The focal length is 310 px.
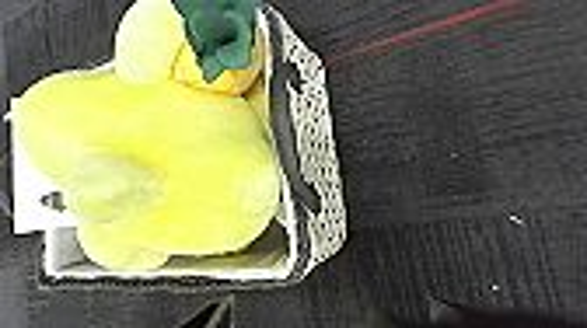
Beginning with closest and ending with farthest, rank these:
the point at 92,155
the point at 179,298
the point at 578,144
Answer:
the point at 92,155, the point at 578,144, the point at 179,298

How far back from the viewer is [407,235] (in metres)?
0.400

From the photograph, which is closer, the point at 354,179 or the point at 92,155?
the point at 92,155

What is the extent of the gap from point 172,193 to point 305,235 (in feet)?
0.423

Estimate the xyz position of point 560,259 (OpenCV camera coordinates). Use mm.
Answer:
(306, 104, 336)

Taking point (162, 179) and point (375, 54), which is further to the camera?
point (375, 54)

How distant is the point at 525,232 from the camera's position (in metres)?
0.350

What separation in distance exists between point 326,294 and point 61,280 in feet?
1.186

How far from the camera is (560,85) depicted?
343mm

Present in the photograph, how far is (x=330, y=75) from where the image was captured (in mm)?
446

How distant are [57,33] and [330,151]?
722 millimetres

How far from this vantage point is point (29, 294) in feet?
2.320

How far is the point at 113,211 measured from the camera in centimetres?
21.4

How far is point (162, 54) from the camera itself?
0.242 meters

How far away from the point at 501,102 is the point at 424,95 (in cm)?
8.6

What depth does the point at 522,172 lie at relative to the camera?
0.354 meters

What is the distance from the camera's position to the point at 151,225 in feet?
0.802

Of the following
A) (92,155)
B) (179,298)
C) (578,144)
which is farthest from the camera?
(179,298)

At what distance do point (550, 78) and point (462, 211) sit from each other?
18.0cm

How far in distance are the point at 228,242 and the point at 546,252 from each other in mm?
354

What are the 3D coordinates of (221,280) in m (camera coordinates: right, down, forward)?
(-0.065, 0.118, 0.314)

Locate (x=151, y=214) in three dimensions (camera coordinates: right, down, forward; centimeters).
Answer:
(-10.5, 3.8, 24.1)

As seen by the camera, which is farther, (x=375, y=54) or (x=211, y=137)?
(x=375, y=54)
